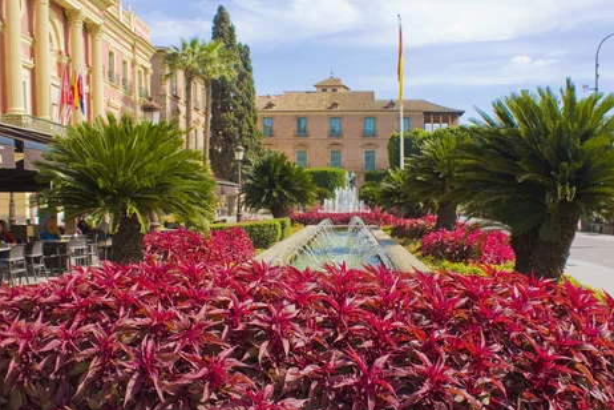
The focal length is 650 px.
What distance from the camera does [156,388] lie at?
9.13 feet

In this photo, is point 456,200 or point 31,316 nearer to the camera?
point 31,316

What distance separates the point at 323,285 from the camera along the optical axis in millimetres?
3546

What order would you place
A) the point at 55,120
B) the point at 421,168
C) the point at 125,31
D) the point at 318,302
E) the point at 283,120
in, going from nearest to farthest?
the point at 318,302, the point at 421,168, the point at 55,120, the point at 125,31, the point at 283,120

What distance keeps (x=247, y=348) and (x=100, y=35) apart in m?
37.3

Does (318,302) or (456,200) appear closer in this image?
(318,302)

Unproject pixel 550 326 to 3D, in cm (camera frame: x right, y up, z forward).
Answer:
(121, -60, 323)

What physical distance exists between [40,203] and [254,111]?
51185 millimetres

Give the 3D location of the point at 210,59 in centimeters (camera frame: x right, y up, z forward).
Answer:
(-665, 1004, 4484)

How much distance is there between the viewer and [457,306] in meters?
3.29

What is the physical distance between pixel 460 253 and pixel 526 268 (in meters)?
3.99

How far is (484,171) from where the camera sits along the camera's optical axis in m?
6.77

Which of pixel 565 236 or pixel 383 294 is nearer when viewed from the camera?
pixel 383 294

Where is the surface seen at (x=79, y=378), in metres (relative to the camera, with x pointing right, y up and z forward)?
(-1.08, -0.82, 3.08)

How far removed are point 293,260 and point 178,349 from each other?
34.5 ft

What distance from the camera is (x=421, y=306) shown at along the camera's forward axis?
10.8 ft

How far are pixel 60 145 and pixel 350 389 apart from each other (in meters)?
6.27

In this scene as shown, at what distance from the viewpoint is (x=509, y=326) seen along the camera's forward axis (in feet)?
10.3

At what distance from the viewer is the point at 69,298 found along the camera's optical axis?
3492 millimetres

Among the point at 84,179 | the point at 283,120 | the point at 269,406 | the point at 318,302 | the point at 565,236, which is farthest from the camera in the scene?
the point at 283,120

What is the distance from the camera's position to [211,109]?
5742 cm

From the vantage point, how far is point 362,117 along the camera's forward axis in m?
74.9

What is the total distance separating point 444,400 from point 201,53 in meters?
43.9
